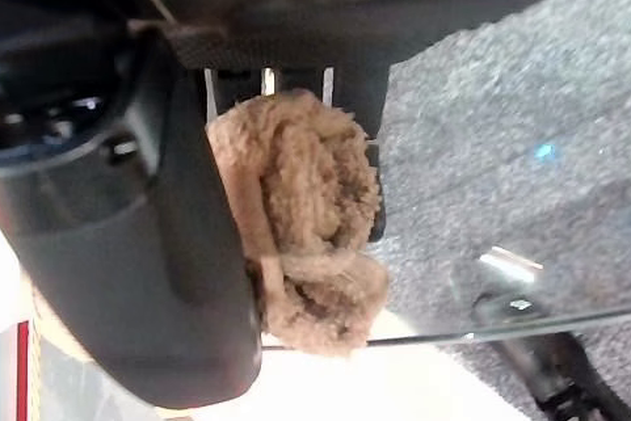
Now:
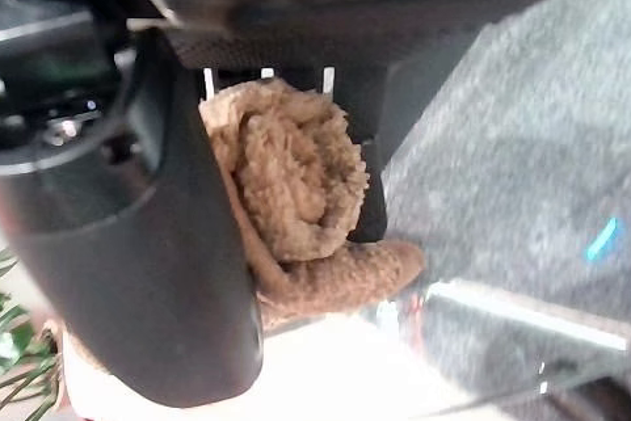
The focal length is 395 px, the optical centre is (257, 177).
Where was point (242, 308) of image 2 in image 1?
moved
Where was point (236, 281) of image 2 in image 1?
on the gripper
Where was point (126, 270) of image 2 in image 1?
on the gripper
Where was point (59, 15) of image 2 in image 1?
moved
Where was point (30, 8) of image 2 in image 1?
moved
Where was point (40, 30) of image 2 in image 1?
moved
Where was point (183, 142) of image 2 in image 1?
on the gripper
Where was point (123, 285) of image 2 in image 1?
on the gripper
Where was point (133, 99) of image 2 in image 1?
on the gripper
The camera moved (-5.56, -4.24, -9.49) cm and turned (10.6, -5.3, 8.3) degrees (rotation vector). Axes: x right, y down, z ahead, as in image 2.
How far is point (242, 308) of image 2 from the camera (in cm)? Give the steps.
Match in image 1: it moved, so can't triangulate
Depth by eye ≈ 8.2 cm
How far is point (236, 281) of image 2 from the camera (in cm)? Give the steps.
Match in image 1: it moves with the camera, so can't triangulate
Depth by eye ≈ 7.9 cm
